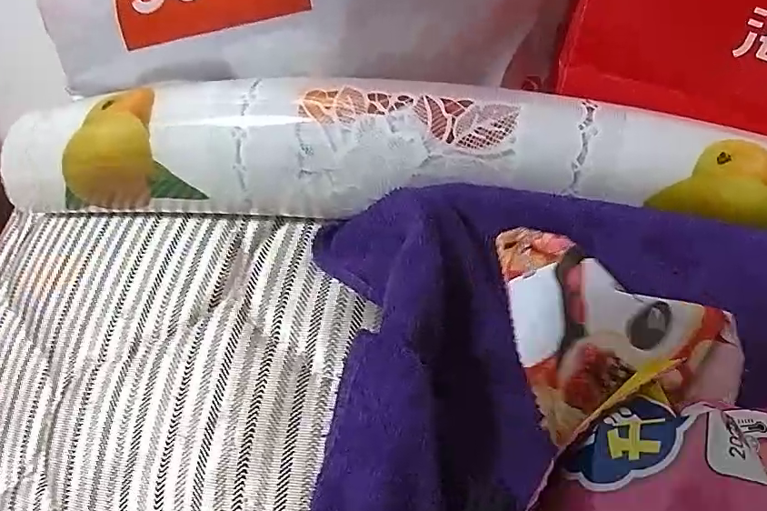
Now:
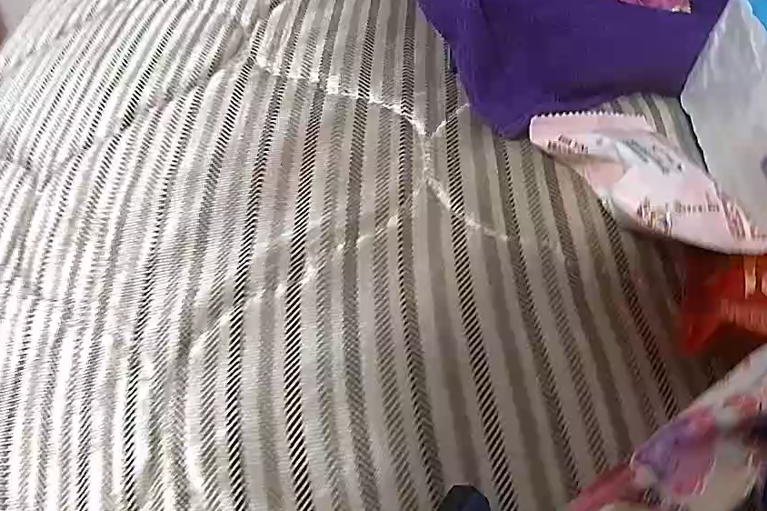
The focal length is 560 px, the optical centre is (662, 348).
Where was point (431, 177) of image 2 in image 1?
out of view
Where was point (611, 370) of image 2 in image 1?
out of view
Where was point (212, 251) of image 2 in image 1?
out of view
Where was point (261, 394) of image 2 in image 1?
out of view
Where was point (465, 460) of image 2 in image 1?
out of view
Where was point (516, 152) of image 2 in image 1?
out of view
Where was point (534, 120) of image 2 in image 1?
out of view
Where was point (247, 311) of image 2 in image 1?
out of view
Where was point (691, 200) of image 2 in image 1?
out of view
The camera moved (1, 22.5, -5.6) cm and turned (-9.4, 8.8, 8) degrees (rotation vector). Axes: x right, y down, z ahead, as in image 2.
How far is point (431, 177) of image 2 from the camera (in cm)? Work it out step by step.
Same point in image 1: out of view, so can't triangulate
Estimated depth: about 15.2 cm
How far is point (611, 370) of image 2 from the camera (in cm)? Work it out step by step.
Same point in image 1: out of view, so can't triangulate
Estimated depth: about 14.8 cm
